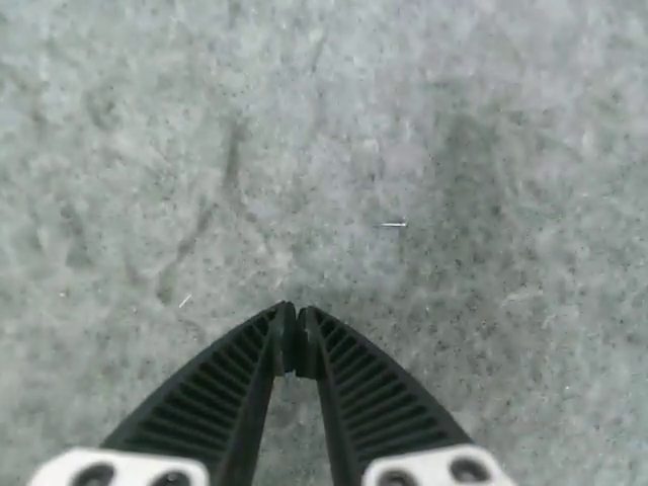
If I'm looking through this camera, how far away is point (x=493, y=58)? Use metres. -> roughly 0.148 m
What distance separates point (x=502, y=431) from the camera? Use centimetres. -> roughly 14.5 cm
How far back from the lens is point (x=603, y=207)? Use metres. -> roughly 0.156 m
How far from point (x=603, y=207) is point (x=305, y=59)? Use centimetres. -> roughly 11.0 cm
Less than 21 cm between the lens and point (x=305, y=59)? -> yep
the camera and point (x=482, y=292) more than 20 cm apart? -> nope
